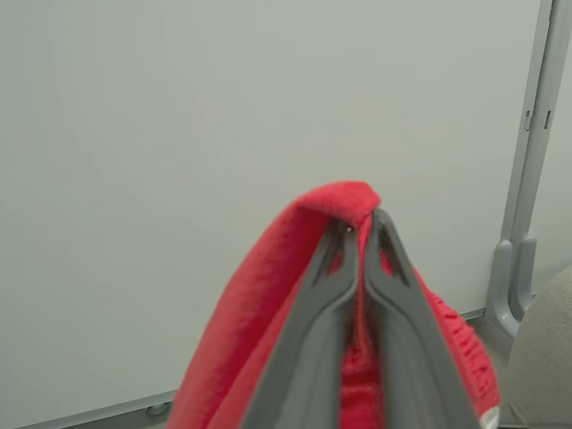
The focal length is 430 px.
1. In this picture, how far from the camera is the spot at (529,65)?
0.675 m
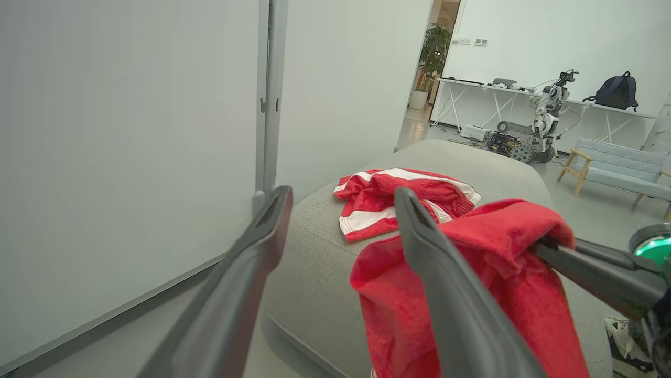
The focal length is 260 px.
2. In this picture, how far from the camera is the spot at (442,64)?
4.325 m
